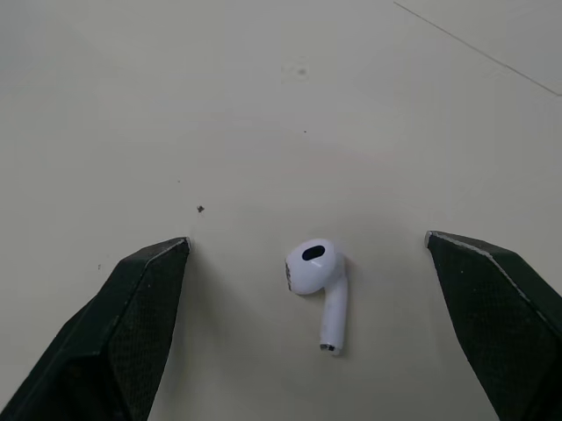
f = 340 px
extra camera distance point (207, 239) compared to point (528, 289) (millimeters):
40
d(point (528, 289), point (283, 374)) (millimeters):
61
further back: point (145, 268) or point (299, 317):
point (299, 317)
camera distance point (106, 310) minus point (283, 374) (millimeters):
-29
